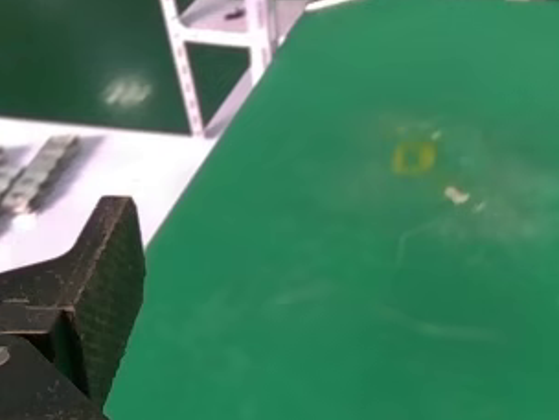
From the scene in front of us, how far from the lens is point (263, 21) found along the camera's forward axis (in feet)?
2.488

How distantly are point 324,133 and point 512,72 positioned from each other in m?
0.181

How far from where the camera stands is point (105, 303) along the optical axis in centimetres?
13.6

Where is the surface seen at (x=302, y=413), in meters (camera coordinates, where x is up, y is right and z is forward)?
(-0.110, 0.013, 0.442)

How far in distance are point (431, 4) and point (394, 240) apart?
0.341 metres

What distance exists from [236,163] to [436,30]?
258 millimetres

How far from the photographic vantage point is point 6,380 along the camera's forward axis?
10.6cm

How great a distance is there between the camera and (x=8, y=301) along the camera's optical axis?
125 mm

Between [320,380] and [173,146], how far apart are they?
0.454 m

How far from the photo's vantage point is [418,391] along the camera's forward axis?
0.445 metres

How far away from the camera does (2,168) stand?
2.767 feet

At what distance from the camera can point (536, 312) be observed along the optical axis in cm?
48.0

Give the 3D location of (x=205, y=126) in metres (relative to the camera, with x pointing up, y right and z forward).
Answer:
(0.228, -0.196, 2.171)

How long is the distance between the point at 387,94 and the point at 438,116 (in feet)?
0.178

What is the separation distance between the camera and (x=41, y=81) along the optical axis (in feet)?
8.357

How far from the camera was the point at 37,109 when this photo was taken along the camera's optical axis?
2424mm

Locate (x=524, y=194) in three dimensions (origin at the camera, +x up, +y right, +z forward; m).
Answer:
(0.011, 0.177, 0.564)

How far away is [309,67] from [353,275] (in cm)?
26.7
